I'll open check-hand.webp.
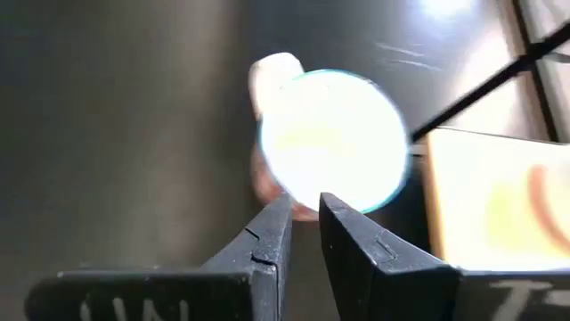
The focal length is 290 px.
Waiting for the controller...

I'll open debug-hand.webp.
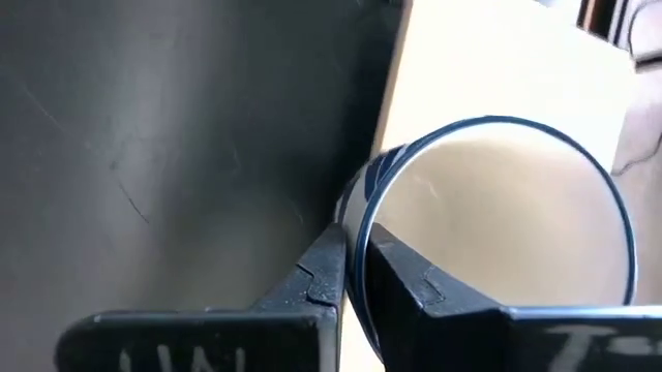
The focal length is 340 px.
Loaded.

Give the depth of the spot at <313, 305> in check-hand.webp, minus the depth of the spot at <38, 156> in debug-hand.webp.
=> 4.5 cm
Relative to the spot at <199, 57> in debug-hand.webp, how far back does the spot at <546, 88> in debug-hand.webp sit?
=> 3.3 cm
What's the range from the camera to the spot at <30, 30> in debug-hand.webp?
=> 17.8 cm
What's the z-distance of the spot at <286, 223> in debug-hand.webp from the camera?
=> 23.2 cm
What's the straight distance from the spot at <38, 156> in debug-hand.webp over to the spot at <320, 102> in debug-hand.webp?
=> 16.6 cm
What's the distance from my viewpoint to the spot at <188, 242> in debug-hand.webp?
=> 21.3 cm
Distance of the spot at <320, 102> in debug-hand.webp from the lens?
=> 23.2 cm
